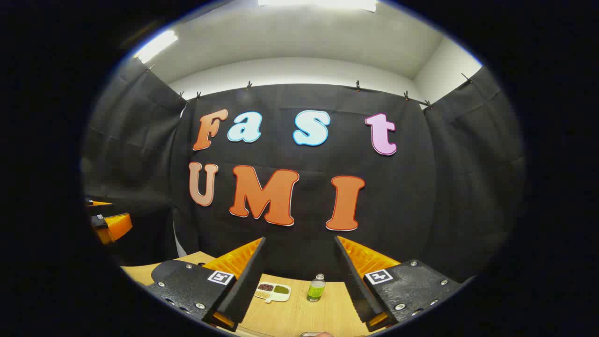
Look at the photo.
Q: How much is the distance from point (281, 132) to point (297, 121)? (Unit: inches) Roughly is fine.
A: Around 4 inches.
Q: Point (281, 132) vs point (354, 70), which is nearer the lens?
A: Point (281, 132) is nearer.
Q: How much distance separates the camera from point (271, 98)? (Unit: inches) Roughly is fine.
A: 34 inches from the camera.
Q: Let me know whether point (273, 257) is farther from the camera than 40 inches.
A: no
